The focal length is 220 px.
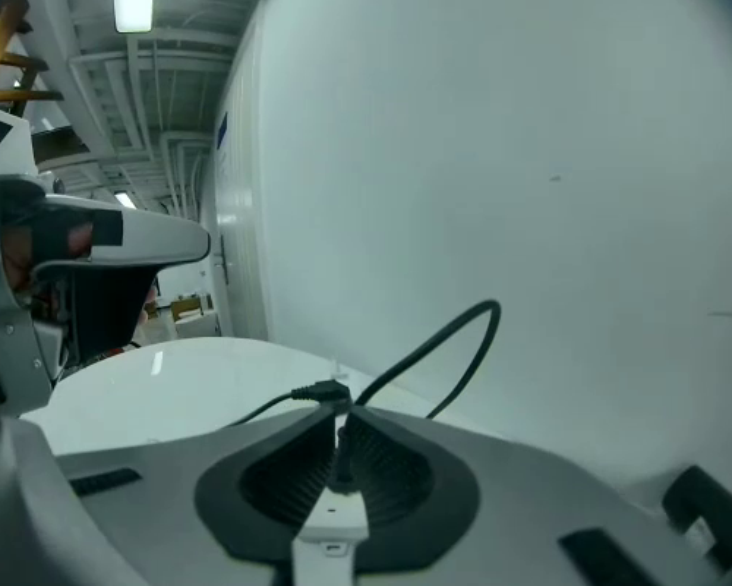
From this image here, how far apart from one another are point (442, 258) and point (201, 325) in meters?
3.09

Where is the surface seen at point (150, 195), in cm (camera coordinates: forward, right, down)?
(224.0, -313.3, -149.3)

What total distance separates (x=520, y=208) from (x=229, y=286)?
1.41 meters

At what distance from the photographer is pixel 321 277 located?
42.1cm

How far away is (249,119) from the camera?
1.951 feet

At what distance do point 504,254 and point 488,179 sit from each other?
0.07 meters

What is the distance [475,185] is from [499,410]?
0.802ft

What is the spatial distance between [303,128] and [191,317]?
123.25 inches

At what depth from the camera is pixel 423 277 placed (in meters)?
0.26

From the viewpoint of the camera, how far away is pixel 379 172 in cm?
27.1

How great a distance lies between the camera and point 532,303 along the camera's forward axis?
7.13 inches

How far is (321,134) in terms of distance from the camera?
33.6 cm

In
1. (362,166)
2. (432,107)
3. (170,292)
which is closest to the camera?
(432,107)

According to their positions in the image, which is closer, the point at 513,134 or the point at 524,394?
the point at 513,134

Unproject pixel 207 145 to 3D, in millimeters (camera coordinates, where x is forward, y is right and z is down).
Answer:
(1475, -1376, -1341)

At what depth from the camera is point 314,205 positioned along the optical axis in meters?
0.39

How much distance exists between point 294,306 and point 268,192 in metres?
0.32

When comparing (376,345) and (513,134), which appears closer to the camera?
(513,134)

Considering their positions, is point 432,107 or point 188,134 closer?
point 432,107

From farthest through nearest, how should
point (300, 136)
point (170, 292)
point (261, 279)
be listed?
point (170, 292) > point (261, 279) > point (300, 136)

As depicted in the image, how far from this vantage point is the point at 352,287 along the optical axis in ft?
1.19

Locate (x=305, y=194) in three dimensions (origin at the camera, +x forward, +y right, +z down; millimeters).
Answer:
(408, -117, -197)

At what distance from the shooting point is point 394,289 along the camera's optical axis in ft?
0.97
